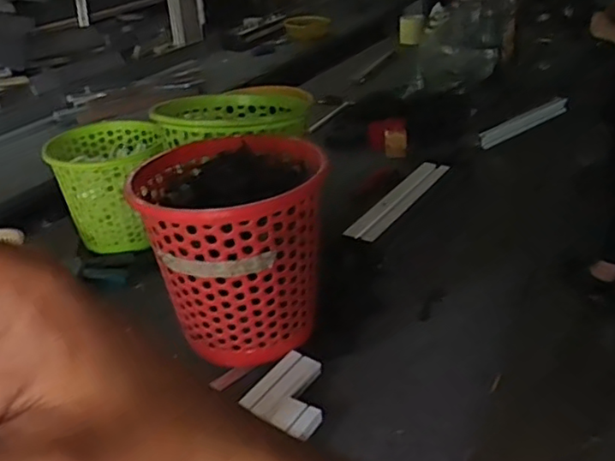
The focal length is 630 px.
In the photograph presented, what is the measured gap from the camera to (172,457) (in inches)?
7.49

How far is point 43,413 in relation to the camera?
0.166 m

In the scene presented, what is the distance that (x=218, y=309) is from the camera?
794mm

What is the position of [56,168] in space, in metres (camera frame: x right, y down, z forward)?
(-0.437, -0.108, 1.093)

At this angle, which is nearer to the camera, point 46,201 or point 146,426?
point 146,426

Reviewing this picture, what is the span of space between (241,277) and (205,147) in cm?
24.8

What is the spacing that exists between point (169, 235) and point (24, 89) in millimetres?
2031

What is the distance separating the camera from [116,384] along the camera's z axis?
18.0 centimetres

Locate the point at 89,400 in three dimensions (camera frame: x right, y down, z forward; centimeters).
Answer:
(-6.0, 4.7, 17.2)

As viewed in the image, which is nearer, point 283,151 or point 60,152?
point 283,151

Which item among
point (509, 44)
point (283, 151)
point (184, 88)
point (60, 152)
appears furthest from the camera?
point (184, 88)

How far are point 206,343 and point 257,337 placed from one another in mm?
71

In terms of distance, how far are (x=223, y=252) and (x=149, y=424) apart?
0.554 m

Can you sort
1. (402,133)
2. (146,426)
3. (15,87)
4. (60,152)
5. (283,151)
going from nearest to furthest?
(146,426)
(283,151)
(60,152)
(402,133)
(15,87)

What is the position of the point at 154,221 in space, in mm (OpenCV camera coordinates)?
(-182, -11, 748)

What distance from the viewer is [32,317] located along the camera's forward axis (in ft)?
0.562

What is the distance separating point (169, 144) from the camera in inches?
39.49

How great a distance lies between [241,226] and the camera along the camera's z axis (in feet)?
2.373

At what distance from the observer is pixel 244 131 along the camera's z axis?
973 mm

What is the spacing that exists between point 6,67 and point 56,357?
253.2 cm

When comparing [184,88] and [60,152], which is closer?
[60,152]

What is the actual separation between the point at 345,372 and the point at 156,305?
356 mm

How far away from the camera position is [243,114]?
3.873 feet
